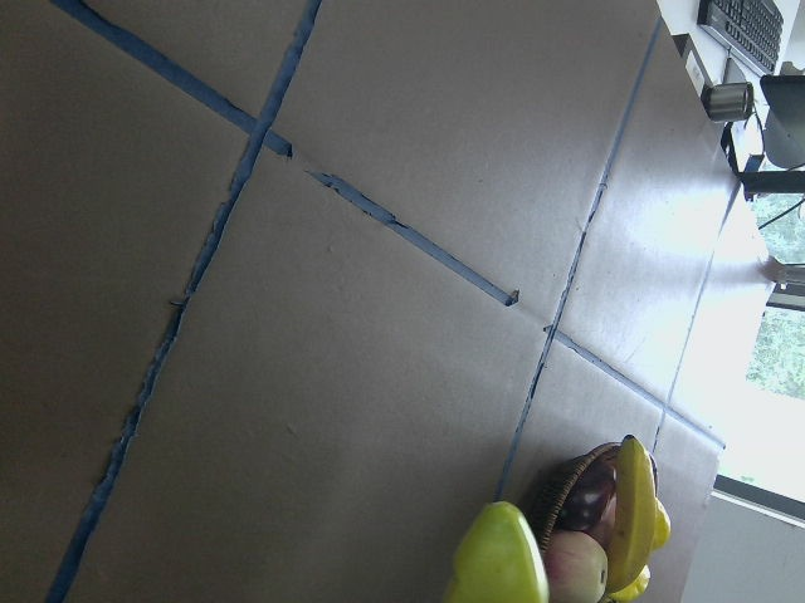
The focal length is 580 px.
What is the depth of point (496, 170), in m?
0.511
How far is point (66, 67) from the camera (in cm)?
27.0
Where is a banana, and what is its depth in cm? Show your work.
Position in the image: (635, 509)
Opposite edges: (616, 513), (654, 517)
Span in the image = √((654 − 616)² + (517 − 513)²) = 38 px
Physical span ≈ 4.2 cm
Depth = focal length × physical span ÷ span in the image = 580 × 4.2 ÷ 38 = 64.1 cm
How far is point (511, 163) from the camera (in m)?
0.524
